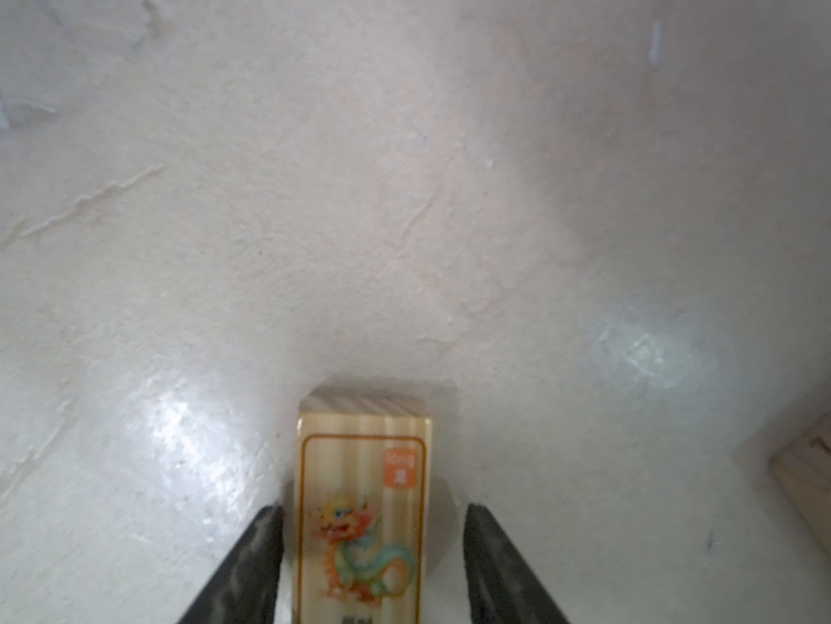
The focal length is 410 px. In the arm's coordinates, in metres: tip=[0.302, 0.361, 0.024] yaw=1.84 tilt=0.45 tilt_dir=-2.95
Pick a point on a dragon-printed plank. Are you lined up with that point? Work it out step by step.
Dragon-printed plank: at (363, 530)
Going straight down, the gripper lands at: (369, 536)
Gap right in the picture ≈ -0.001 m
Gap up in the picture ≈ 0.007 m
Picture right, in the arm's axes = (cos(yaw), sin(yaw)) = (cos(1.84), sin(1.84)) = (-0.266, 0.964)
Picture up, in the arm's axes = (-sin(yaw), cos(yaw)) = (-0.964, -0.266)
Move = gap right × picture right + gap up × picture up = -0.001 × (-0.266, 0.964) + 0.007 × (-0.964, -0.266) = (-0.006, -0.003) m
New position = tip + move = (0.302, 0.361) + (-0.006, -0.003) = (0.296, 0.358) m
Distance to move = √((-0.006)² + (-0.003)²) = 0.007 m
Lined up (within 0.02 m)? 0.007 < 0.02, so yes
